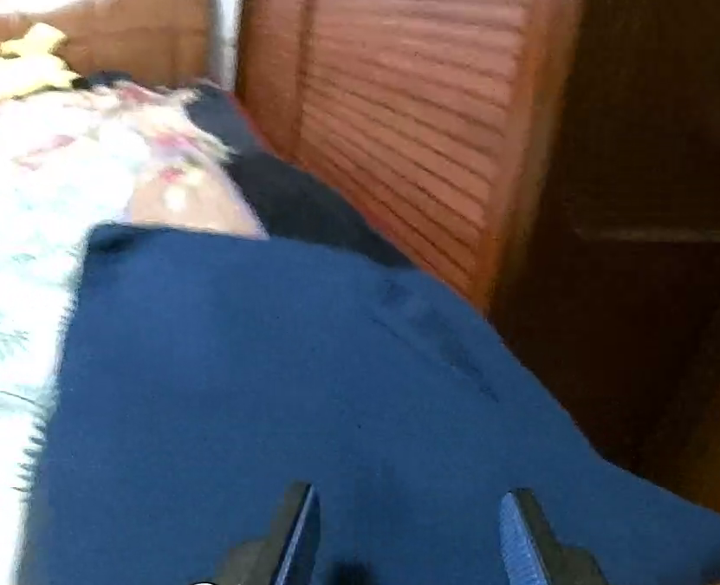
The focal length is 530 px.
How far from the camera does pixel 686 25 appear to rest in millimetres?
386

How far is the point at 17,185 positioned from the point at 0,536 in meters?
0.81

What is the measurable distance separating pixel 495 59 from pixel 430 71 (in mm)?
121

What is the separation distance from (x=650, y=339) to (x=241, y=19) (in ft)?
5.00

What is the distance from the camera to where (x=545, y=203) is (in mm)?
436

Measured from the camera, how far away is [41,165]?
0.96m

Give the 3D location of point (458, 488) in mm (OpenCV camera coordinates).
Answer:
(32, 65, 166)

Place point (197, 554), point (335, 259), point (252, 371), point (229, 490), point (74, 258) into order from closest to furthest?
point (197, 554) → point (229, 490) → point (252, 371) → point (335, 259) → point (74, 258)

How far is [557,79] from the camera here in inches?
15.16

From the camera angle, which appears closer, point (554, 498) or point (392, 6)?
point (554, 498)

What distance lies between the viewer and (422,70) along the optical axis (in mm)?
580

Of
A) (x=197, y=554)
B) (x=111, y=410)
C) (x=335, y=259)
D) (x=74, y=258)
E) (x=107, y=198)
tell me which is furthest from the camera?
(x=107, y=198)

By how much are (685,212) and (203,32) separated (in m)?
1.80

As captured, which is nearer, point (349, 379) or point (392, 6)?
point (349, 379)

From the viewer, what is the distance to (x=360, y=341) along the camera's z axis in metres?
0.25

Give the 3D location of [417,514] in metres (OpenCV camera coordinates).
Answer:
(0.017, 0.069, 0.155)

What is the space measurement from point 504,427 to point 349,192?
2.103ft

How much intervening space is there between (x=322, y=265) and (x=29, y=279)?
1.431 ft

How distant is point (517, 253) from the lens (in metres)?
0.46

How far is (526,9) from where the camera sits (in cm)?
40.7

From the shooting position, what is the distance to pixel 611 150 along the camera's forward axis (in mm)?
430

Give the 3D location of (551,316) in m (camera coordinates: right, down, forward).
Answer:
(0.192, 0.022, 0.513)
